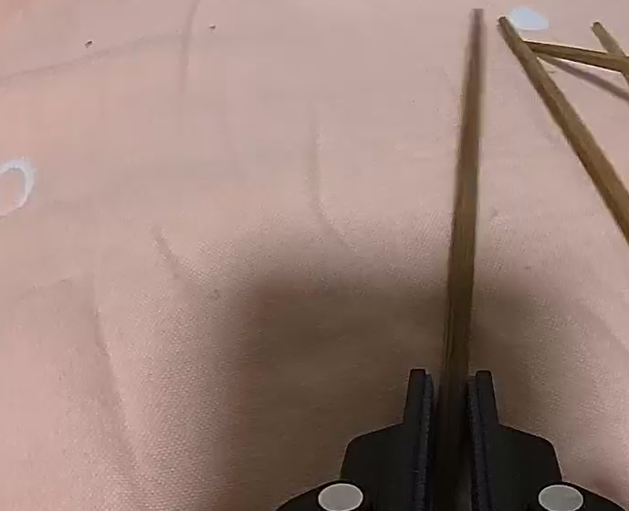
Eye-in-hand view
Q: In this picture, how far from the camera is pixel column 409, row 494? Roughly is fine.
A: I'd estimate 8 cm.
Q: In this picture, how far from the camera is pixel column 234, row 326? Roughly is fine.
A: I'd estimate 14 cm.
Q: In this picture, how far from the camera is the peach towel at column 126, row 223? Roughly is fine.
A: I'd estimate 17 cm.
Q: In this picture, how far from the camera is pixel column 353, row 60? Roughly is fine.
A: I'd estimate 21 cm.
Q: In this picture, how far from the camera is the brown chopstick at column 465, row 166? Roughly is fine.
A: I'd estimate 17 cm.
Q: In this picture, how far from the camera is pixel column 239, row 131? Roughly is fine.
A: I'd estimate 19 cm.
